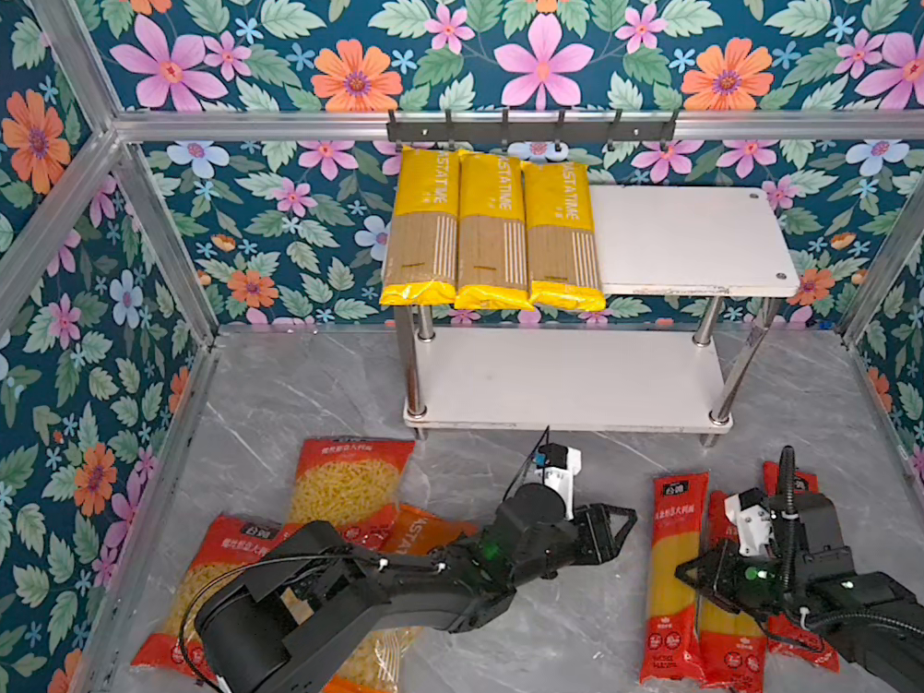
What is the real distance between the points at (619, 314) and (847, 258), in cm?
39.3
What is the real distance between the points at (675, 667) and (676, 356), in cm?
51.4
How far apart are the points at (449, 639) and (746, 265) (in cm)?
60.3
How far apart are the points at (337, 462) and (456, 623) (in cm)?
40.6
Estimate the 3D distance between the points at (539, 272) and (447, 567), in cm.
34.4
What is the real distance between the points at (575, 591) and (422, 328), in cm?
48.1
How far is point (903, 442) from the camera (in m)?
1.131
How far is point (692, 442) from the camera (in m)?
1.076
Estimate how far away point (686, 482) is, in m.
0.940
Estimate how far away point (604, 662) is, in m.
0.864
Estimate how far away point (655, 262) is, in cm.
82.1
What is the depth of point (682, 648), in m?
0.797
